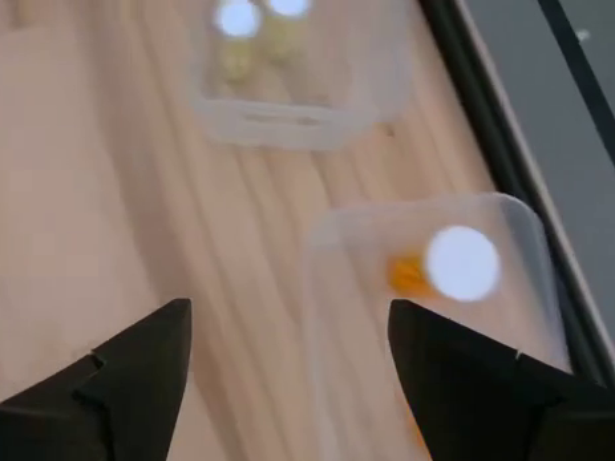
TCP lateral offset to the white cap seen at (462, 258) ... 11.3 cm to the right
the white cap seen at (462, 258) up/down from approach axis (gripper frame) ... 4.4 cm down
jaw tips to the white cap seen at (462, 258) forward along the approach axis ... 14.1 cm
